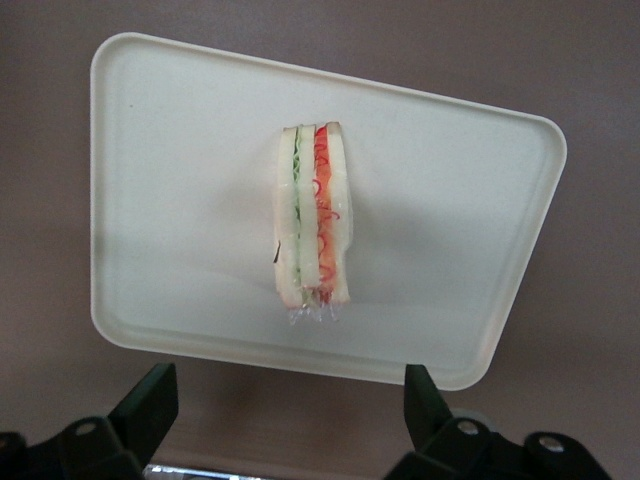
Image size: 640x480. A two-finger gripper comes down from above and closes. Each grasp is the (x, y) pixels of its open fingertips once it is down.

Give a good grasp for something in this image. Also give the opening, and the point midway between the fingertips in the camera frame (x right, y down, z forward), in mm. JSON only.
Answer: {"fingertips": [[262, 217], [365, 221]], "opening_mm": 80, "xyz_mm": [-7, -20, 302]}

